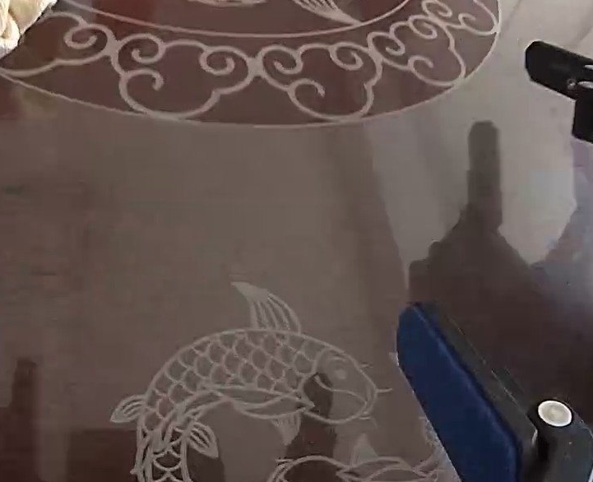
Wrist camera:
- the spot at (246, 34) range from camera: 204 millimetres.
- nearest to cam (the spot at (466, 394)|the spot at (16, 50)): The spot at (466, 394).
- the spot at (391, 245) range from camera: 176 millimetres.
